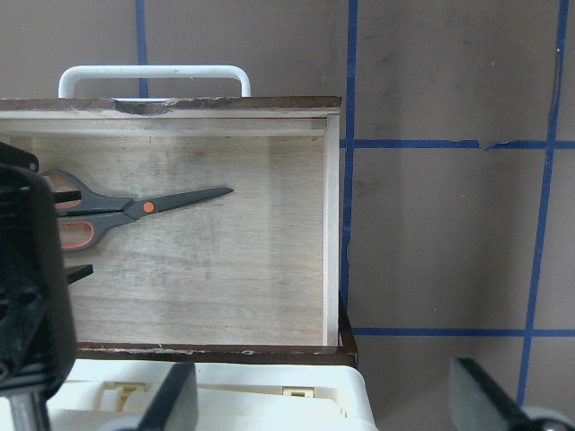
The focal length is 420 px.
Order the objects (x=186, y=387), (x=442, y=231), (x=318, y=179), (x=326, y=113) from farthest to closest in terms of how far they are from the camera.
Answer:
(x=442, y=231) > (x=318, y=179) > (x=326, y=113) > (x=186, y=387)

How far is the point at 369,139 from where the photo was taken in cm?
49.2

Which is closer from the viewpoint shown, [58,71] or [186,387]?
[186,387]

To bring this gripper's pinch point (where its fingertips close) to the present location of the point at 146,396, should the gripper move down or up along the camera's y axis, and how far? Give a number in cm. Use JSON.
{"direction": "down", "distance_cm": 6.7}

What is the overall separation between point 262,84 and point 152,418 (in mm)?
425

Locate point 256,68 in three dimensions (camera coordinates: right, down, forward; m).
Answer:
(-0.042, -0.167, 0.480)

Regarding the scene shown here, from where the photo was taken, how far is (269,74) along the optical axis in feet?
1.578

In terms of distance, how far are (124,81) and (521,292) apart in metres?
0.547

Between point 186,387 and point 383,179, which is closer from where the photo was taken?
point 186,387

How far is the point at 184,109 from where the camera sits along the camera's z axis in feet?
1.043

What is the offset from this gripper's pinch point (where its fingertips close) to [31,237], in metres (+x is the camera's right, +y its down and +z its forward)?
(-0.116, -0.050, 0.008)

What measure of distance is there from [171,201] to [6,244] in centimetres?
22.7

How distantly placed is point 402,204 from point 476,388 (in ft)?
1.289

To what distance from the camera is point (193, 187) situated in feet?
1.299

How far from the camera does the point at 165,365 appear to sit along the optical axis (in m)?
0.313

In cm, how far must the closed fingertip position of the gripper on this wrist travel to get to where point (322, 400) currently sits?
14.2

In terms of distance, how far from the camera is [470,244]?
511mm

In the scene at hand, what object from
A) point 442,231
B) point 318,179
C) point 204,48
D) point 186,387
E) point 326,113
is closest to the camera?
point 186,387

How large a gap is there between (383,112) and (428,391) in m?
0.365

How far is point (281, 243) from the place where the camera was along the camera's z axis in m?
0.398

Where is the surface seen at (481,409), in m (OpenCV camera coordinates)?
(0.055, 0.058, 0.121)

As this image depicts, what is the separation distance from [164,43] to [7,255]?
0.378m

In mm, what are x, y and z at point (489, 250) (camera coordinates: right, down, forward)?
(242, 47, 512)

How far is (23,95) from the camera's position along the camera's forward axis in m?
0.490

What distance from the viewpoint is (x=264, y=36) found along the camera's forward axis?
47.3 cm

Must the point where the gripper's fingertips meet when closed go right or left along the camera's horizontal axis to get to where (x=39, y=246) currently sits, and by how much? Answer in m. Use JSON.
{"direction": "left", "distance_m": 0.115}
